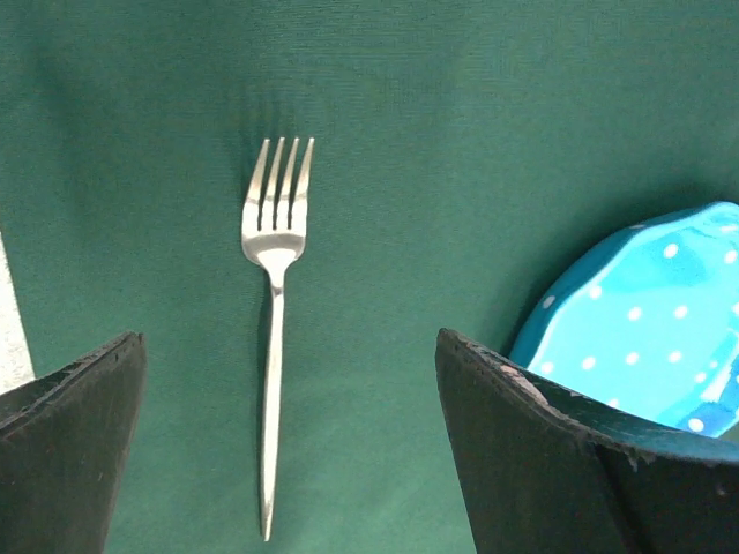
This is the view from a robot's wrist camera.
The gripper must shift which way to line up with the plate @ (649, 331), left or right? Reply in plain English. Looks like right.
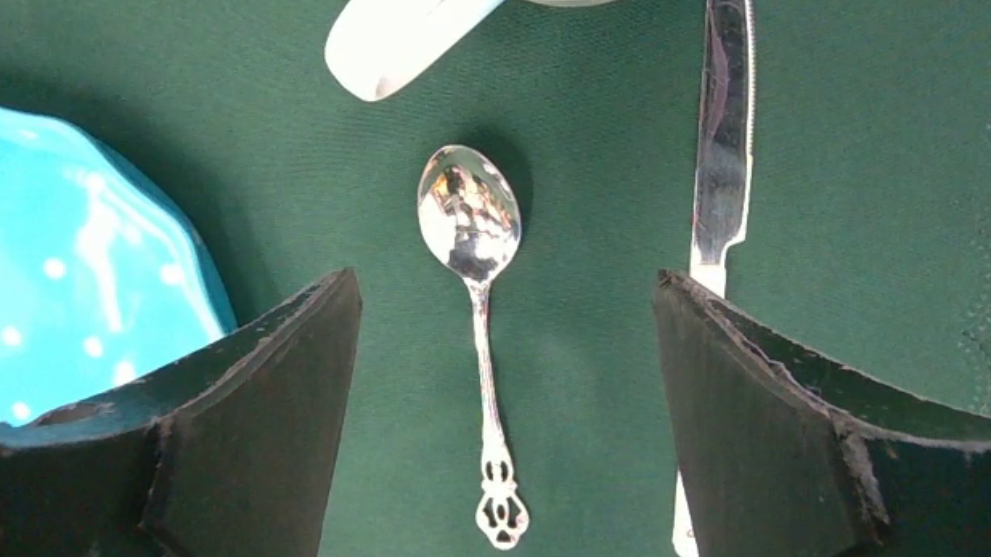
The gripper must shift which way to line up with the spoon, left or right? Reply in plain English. Looks like left.
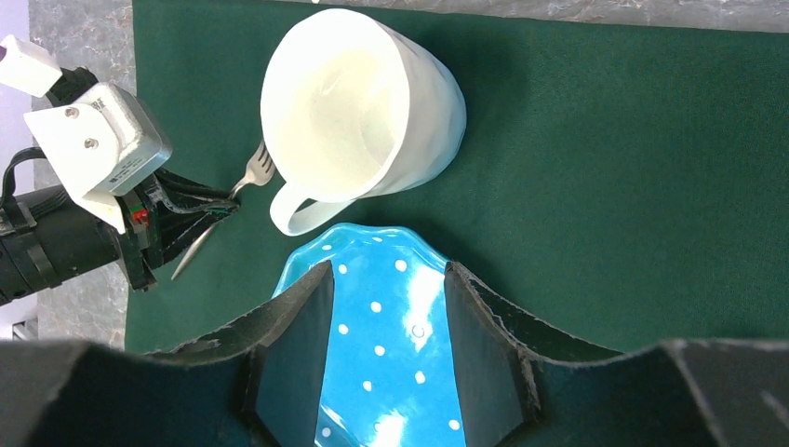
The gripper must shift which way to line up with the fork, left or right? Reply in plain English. Looks like left.
